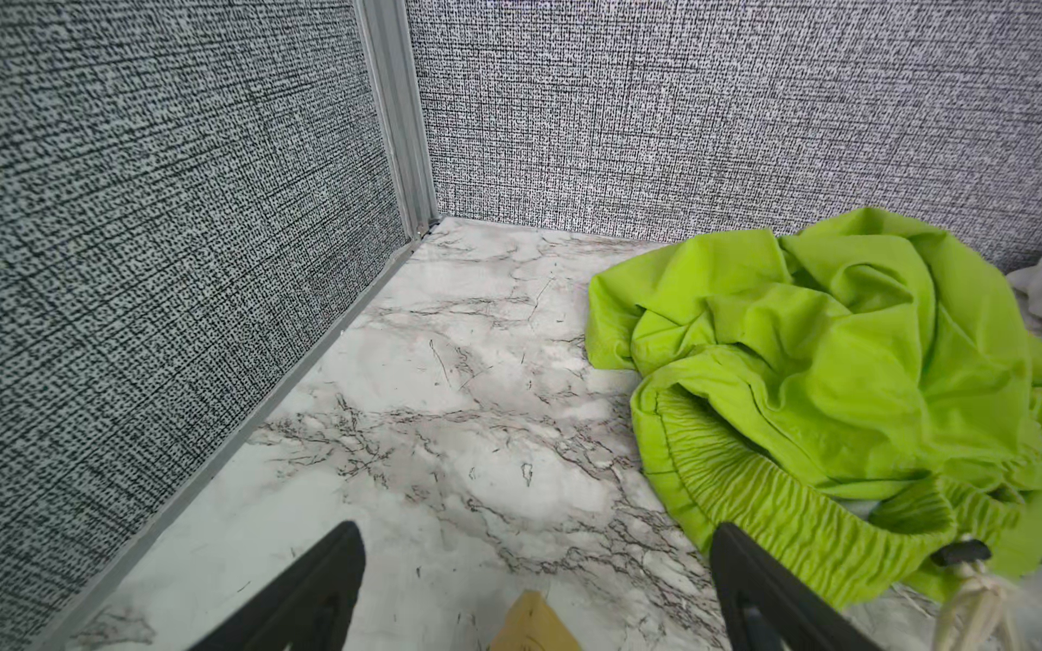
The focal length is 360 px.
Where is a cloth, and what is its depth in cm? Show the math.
Location: (833, 353)
Opposite edges: (795, 235), (856, 601)
Apparent size = √((856 − 795)² + (601 − 235)²) = 371 px
True size ≈ 21.7 cm
Depth = focal length × true size ÷ apparent size = 360 × 21.7 ÷ 371 = 21.1 cm
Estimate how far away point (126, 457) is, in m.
0.26
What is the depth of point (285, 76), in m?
0.34
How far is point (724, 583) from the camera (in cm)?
7.1
